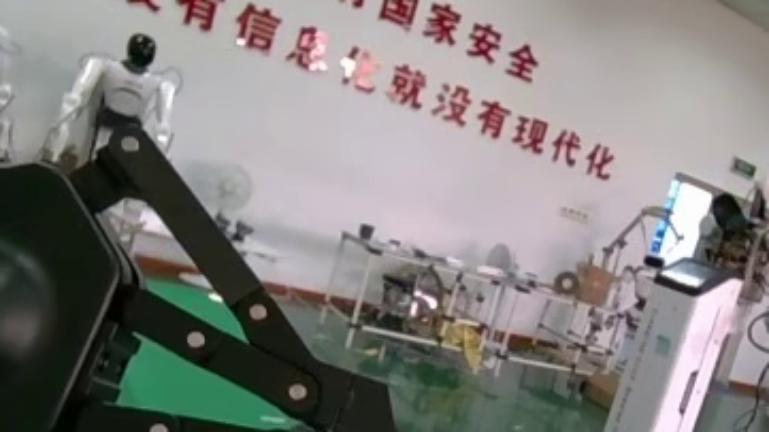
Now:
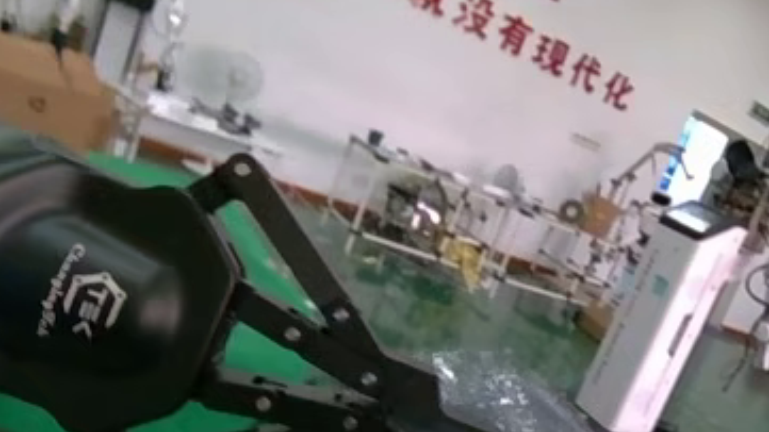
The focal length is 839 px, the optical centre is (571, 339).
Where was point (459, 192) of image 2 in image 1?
[453, 276]
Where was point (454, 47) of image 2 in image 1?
[435, 137]
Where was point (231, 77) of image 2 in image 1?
[221, 188]
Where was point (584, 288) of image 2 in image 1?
[587, 357]
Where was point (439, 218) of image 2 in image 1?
[437, 303]
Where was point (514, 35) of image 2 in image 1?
[492, 119]
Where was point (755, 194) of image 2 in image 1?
[746, 245]
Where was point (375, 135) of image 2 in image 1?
[366, 228]
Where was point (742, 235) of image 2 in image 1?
[738, 286]
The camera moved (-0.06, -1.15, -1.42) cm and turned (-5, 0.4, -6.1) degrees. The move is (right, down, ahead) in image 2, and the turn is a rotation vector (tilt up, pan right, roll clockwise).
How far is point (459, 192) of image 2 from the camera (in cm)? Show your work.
In image 1: (453, 276)
Lens distortion: small
Corrected for the turn = (453, 276) rotated by (5, -0.4, 6.1) degrees = (457, 189)
Disparity in y = 189 - 192 = -3 px, too small to triangulate
Depth by eye ≈ 560.0 cm
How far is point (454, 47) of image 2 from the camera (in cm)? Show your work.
In image 1: (435, 137)
Lens distortion: small
Corrected for the turn = (435, 137) rotated by (5, -0.4, 6.1) degrees = (452, 43)
Disparity in y = 43 - 47 = -4 px, too small to triangulate
Depth by eye ≈ 559.4 cm
